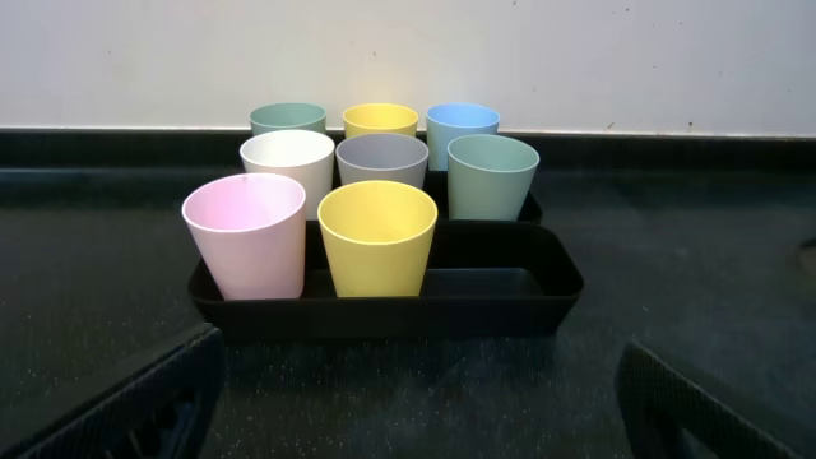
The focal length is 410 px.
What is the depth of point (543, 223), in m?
0.40
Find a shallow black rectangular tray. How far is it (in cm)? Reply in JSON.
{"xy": [511, 276], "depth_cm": 33.9}
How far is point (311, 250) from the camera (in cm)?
32.8
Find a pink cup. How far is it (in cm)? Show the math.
Location: (246, 236)
Opposite edges: (193, 236), (304, 236)
Apparent size = 304 − 193 = 111 px
True size ≈ 6.8 cm
Distance = focal length × true size ÷ apparent size = 410 × 6.8 ÷ 111 = 25.1 cm
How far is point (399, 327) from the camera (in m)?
0.28
